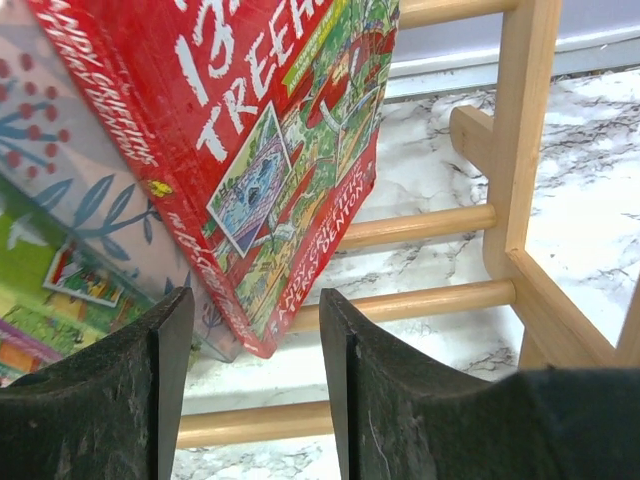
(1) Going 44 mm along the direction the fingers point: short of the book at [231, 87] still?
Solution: no
